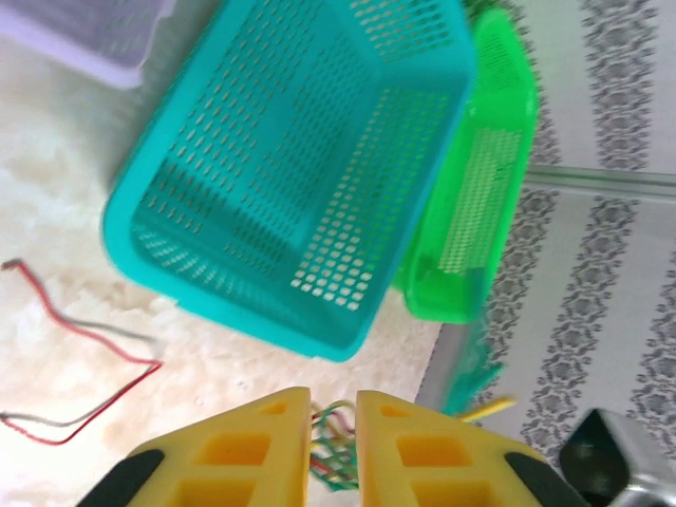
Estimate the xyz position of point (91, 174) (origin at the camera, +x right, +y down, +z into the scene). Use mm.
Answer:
(-164, -56, 282)

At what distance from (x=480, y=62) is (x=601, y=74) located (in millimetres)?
162

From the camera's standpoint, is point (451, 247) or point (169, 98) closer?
point (169, 98)

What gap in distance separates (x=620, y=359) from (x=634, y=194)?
11.60 inches

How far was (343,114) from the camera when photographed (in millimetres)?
453

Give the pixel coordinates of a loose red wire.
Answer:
[82,332]

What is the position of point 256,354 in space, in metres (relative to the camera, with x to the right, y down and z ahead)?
(-0.079, 0.102, 0.437)

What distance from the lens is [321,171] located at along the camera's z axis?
1.465 ft

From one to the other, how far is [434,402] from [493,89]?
0.581 meters

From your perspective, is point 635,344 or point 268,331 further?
point 635,344

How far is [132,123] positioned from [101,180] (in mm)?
46

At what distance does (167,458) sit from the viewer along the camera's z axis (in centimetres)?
6.2

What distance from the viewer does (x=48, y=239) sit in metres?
0.271

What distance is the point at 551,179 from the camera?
81.9 centimetres

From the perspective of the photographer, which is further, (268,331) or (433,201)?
(433,201)

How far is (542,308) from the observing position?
0.772 m

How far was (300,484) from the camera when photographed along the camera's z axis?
7.3cm

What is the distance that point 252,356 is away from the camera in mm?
434
